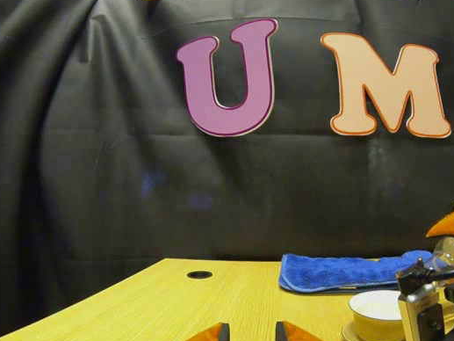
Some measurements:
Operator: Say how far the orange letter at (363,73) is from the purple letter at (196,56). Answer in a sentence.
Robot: Going straight from the orange letter at (363,73) to the purple letter at (196,56) covers 16.1in.
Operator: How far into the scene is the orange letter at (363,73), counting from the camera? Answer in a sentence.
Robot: The distance from the camera to the orange letter at (363,73) comes out to 22.2in.
